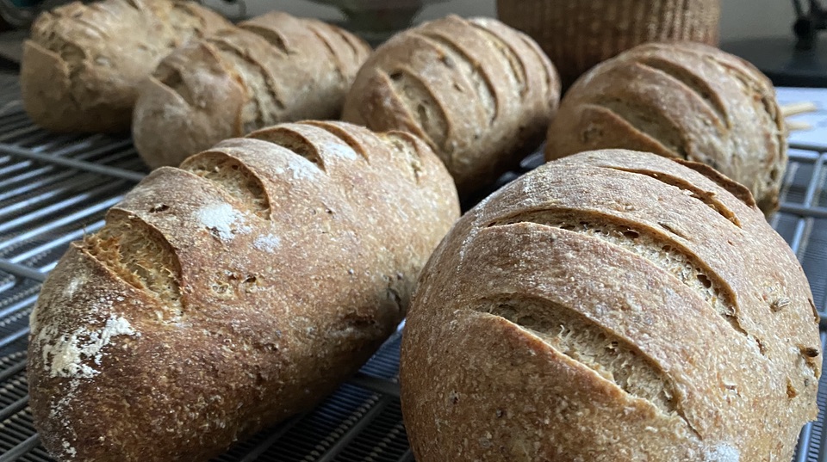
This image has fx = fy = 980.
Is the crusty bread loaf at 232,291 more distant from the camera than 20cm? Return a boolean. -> True
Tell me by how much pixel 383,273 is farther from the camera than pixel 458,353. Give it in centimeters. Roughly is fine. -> Approximately 9cm
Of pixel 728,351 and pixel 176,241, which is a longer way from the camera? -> Pixel 176,241
